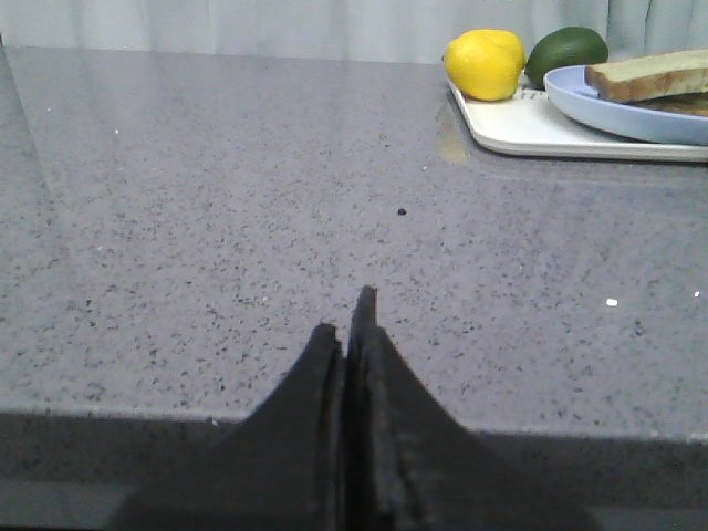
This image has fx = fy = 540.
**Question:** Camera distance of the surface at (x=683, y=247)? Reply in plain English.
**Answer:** 30.3 centimeters, roughly.

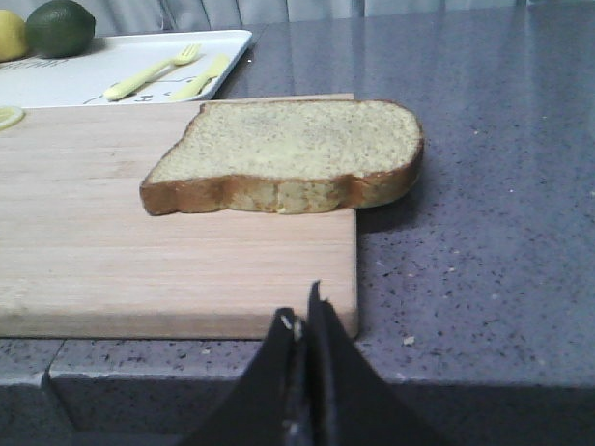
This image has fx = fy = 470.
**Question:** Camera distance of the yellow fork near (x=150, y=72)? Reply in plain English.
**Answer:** 48.6 centimeters, roughly.

